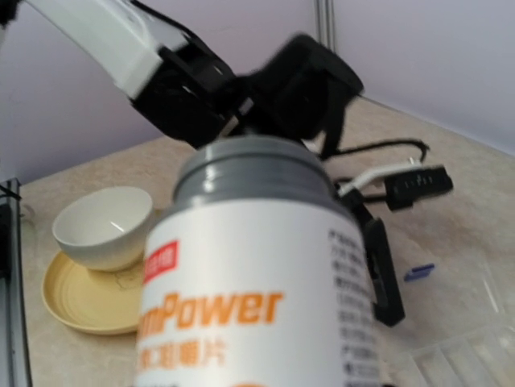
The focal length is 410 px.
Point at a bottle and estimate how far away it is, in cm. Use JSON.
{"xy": [256, 297], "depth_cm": 6.7}
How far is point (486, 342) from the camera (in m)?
0.32
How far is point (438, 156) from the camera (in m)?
0.61
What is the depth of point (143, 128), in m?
0.83
